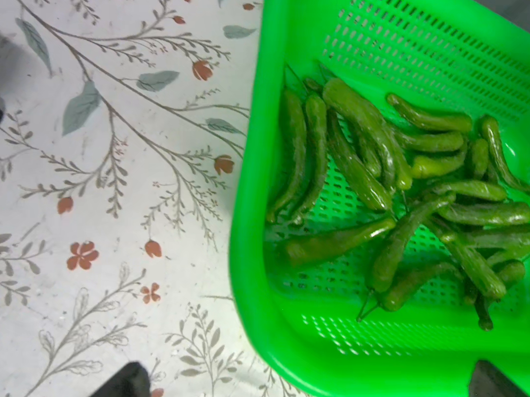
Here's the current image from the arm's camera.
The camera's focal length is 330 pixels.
Query: How far does the green basket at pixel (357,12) sit to either side of the jaws in cm? Roughly is fine. Tell me briefly.
Result: Approximately 4 cm right.
Query: gripper pushed 38 cm where it points... still short of the green basket?
Result: No.
Query: For alignment with the small green pepper at pixel (429,121), what lateral step should the arm take in cm? Roughly is fine. Tell me briefly.
Result: Close to 12 cm right.
